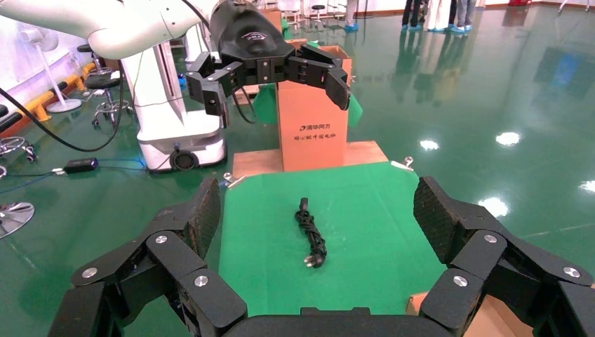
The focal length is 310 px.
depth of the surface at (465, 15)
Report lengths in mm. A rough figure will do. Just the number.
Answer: 2681
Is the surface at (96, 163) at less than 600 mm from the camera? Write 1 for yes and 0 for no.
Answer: 0
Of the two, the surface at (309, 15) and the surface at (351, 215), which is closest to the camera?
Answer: surface at (351, 215)
